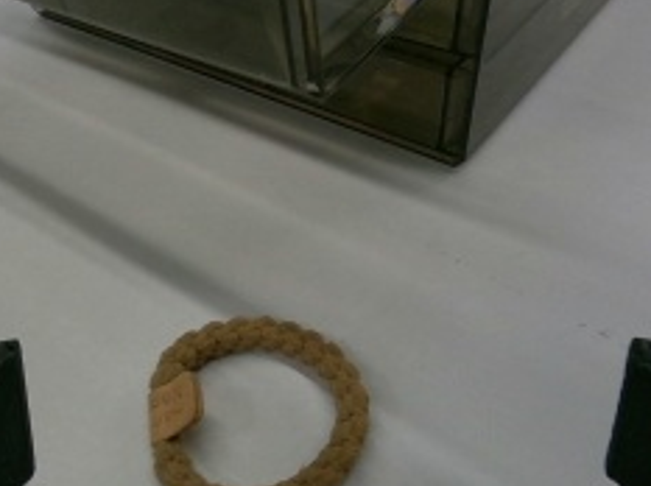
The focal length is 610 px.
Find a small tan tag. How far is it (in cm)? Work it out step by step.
Position in the image: (174, 406)
Opposite edges: (171, 379), (178, 435)
Apparent size = √((178 - 171)² + (435 - 379)²) = 56 px
Actual size ≈ 1.4 cm
Depth = focal length × actual size / apparent size = 610 × 1.4 / 56 = 15.2 cm
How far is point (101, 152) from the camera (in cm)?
22.9
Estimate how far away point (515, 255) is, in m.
0.172
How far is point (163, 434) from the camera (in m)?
0.145
